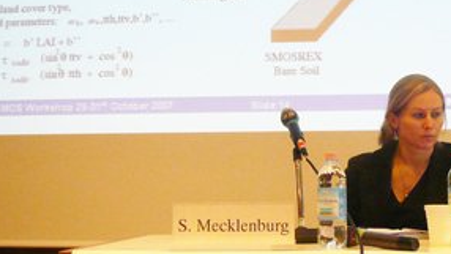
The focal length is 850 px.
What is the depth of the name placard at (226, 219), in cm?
209.0
